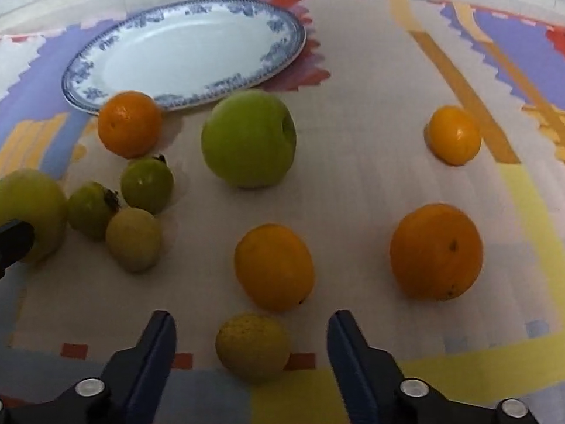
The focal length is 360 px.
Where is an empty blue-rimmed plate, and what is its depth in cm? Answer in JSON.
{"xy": [187, 58], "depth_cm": 28.5}
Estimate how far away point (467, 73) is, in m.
0.255
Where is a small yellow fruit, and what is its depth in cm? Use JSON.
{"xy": [252, 345], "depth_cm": 12.2}
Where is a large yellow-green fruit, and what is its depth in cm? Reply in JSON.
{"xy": [27, 210], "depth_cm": 14.9}
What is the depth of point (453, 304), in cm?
14.2
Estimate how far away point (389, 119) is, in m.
0.220
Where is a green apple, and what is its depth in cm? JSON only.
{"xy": [249, 137], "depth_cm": 16.0}
